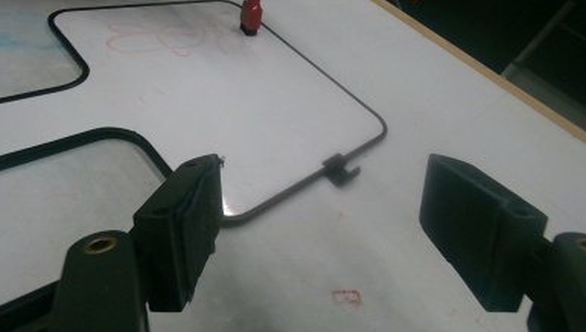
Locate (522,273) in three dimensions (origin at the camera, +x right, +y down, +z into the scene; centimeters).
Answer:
(5.1, 2.4, 7.2)

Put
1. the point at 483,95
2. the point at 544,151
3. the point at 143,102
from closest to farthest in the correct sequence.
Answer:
the point at 143,102 → the point at 544,151 → the point at 483,95

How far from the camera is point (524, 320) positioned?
0.552ft

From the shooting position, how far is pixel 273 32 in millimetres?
296

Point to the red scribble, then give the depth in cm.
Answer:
(163, 37), 24.1 cm

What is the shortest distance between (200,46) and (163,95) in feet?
0.218

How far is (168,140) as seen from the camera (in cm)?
17.7

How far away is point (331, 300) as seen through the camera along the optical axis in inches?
5.78

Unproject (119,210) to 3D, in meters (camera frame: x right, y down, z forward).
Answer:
(-0.077, 0.020, 0.147)

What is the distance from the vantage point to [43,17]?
8.75 inches

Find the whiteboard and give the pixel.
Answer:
(226, 99)

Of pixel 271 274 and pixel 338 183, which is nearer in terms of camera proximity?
pixel 271 274

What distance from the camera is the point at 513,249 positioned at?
0.071 meters

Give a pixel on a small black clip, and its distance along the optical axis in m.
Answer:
(341,169), 0.202 m

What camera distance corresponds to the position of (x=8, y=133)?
0.498 feet

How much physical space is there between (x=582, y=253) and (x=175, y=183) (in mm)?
88

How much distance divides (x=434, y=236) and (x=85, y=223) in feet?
0.445

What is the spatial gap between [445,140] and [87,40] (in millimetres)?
267

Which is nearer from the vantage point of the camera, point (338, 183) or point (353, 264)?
point (353, 264)

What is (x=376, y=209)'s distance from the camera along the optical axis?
192mm
